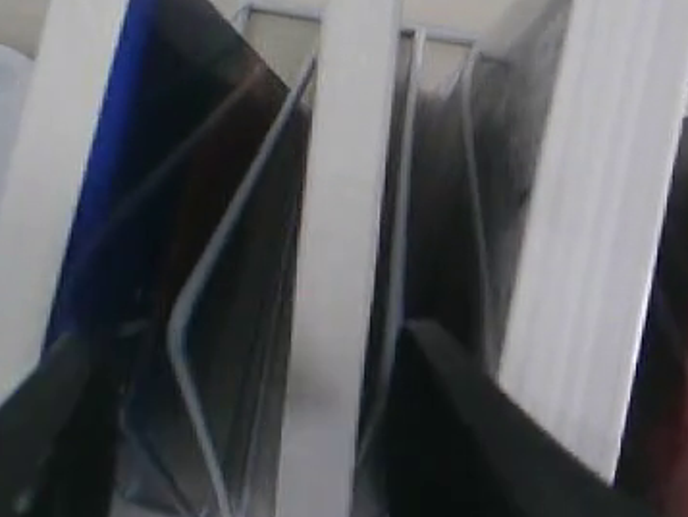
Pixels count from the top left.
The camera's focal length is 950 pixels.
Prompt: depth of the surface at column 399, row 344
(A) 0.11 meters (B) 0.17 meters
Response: A

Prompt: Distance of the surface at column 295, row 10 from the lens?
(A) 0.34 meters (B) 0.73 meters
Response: A

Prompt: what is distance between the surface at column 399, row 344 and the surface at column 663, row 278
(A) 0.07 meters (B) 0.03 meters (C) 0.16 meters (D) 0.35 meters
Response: A

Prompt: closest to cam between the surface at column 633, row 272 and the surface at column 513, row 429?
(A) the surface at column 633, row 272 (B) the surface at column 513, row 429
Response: B

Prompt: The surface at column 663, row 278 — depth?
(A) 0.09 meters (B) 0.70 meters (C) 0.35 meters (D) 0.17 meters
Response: D

